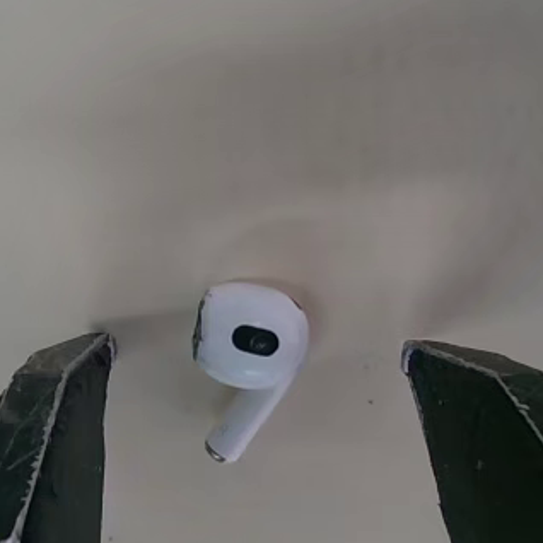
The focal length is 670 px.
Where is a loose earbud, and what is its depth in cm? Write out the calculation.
Pixel: (251, 335)
Edges: (207, 372), (297, 372)
Size in the image = 297 − 207 = 90 px
True size ≈ 1.4 cm
Distance = focal length × true size / size in the image = 670 × 1.4 / 90 = 10.4 cm
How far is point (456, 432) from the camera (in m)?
0.087
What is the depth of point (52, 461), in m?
0.070
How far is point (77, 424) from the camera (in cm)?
8.1
